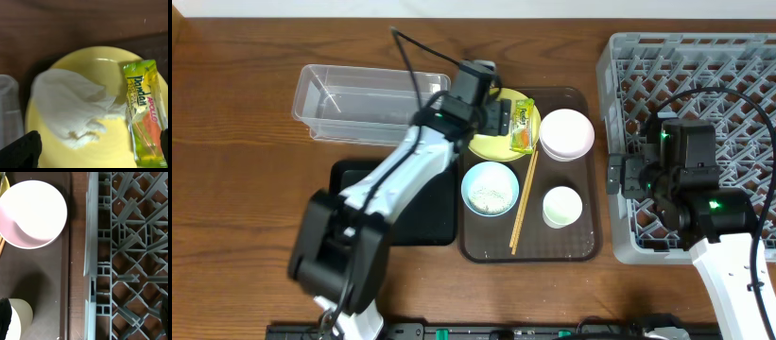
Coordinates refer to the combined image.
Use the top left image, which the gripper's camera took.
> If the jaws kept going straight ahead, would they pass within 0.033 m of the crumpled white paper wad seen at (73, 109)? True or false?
false
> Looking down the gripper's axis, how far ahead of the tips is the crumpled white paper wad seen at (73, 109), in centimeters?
7.7 cm
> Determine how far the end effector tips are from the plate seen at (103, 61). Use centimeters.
13.8 cm
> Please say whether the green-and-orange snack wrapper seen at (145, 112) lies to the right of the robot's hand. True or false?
true
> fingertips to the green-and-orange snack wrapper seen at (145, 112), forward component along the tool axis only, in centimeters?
9.1 cm
